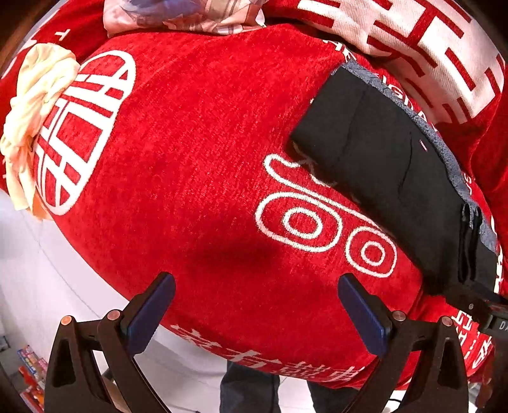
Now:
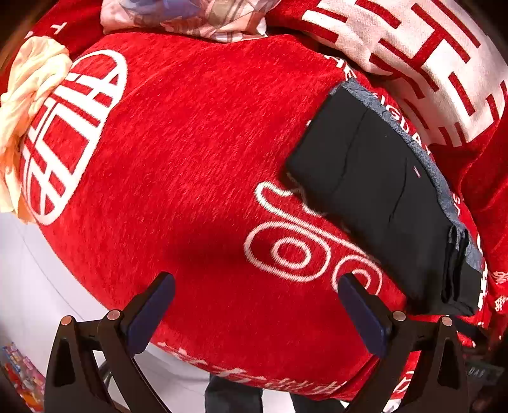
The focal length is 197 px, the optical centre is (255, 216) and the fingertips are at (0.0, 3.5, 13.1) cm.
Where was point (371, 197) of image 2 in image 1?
[378, 168]
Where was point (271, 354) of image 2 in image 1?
[286, 334]
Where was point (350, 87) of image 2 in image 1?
[350, 67]
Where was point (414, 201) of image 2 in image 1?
[422, 175]
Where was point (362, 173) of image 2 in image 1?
[367, 145]
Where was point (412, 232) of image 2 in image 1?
[423, 207]
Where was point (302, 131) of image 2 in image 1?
[306, 108]
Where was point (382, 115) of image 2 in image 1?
[383, 91]
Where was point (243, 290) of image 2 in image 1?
[255, 263]
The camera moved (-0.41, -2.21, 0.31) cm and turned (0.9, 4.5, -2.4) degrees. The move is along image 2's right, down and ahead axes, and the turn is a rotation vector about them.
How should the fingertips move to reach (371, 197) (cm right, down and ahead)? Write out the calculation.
Match in image 1: (378, 168)
Lens distortion: too large to triangulate
Depth: about 17.1 cm
Right of the camera: about 11.6 cm
Down from the camera: about -1.9 cm
Offset = (right, down, depth) - fingertips = (11.6, -1.9, 17.1) - (0.0, 3.5, 13.1) = (11.6, -5.4, 4.0) cm
Between the fingers? no
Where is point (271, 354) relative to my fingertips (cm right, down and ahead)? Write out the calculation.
Match in image 1: (286, 334)
Lens distortion: too large to triangulate
Depth: about 17.3 cm
Right of the camera: about 1.8 cm
Down from the camera: about 14.8 cm
Offset = (right, down, depth) - fingertips = (1.8, 14.8, 17.3) - (0.0, 3.5, 13.1) = (1.8, 11.3, 4.2) cm
Between the fingers? no
